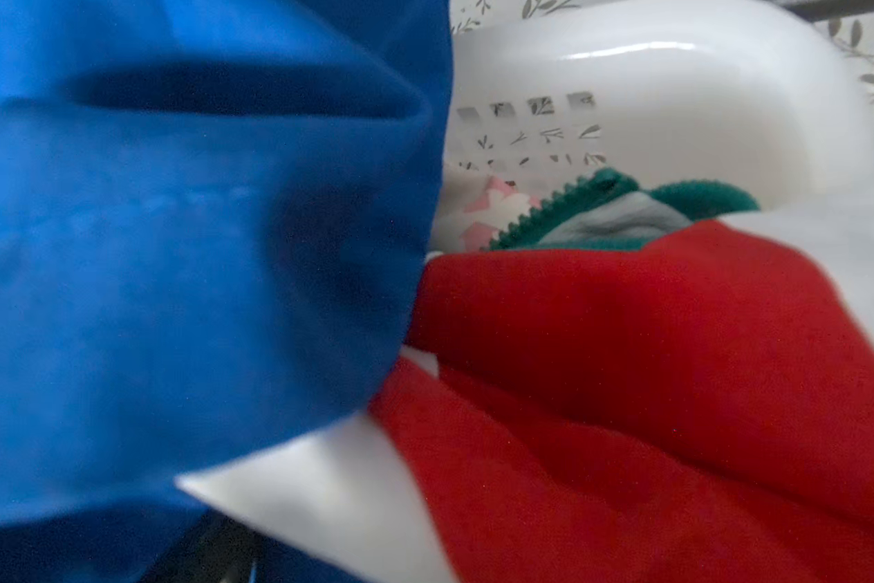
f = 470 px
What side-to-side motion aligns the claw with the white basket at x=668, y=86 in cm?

5.9cm to the right

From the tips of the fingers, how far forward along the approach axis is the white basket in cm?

5.8cm

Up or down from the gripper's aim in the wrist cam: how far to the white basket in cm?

7.0cm up

